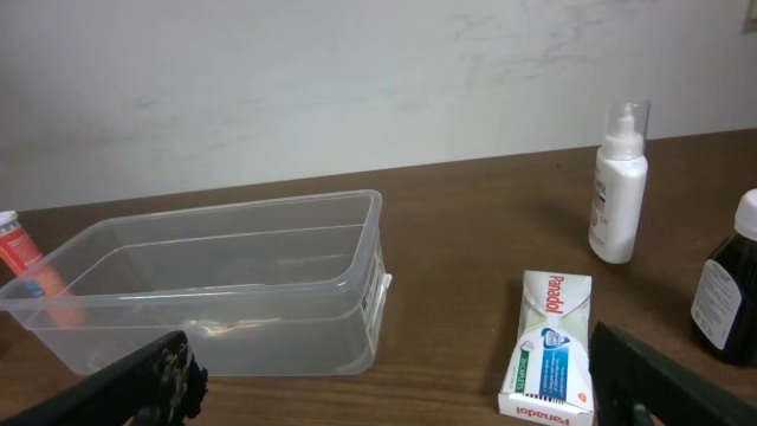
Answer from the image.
> For the fingertips to meet the white Panadol box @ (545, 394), what sideways, vertical and forward/back shift is required? A rough figure will do. Write numbers in words.
right ten centimetres, down twelve centimetres, forward nine centimetres
> In which direction and by how much should the end effector translate sideways to align with the dark bottle @ (724, 309)? A rough figure will do. Write numbers in words.
right twenty-two centimetres
> From fingertips to the container @ (256, 273), what's the distance? A rough figure will do. Write numbers in words.
thirty-four centimetres
> How far must the end effector move forward until its tips are level with the small white bottle @ (621, 161)? A rough figure will do. Write numbers in words.
twenty-two centimetres
> How far to go forward till I'm level with the dark bottle @ (724, 309)? A rough figure will do. Write numbers in words.
twelve centimetres
> How far to the left or right of where the gripper is pointing is the small white bottle @ (621, 161)? A rough figure will do. Write numbers in words.
right twenty centimetres
